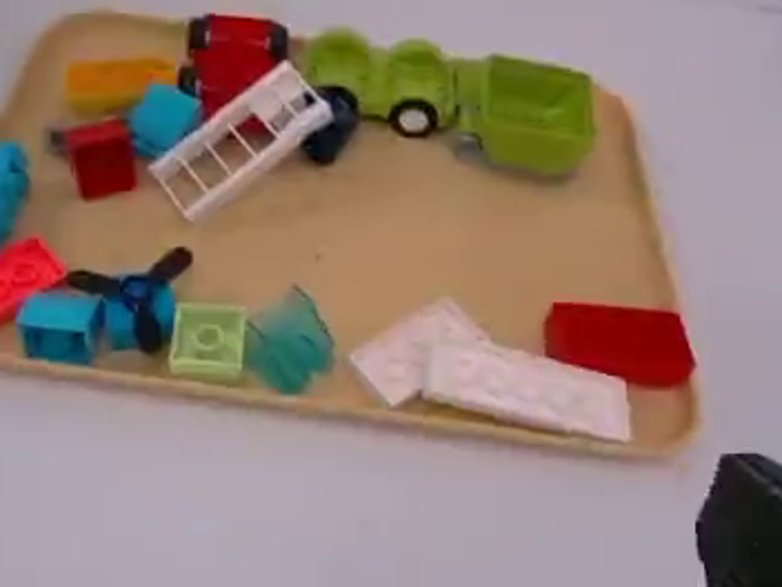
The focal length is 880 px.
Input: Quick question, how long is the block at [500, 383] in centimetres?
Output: Roughly 9.5cm at its longest.
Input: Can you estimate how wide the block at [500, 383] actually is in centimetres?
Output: The block at [500, 383]: about 3.2cm.
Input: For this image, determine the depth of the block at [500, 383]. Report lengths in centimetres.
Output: Somewhere near 40.1cm.
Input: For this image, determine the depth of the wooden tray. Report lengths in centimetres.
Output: The camera is 48.2cm from the wooden tray.
